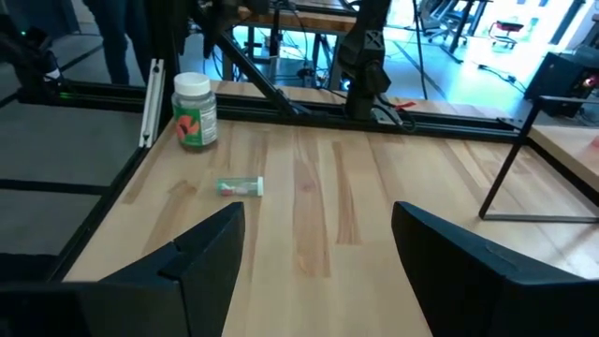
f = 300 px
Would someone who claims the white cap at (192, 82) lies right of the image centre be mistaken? yes
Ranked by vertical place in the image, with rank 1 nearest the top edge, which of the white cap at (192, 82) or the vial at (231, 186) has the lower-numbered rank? the white cap
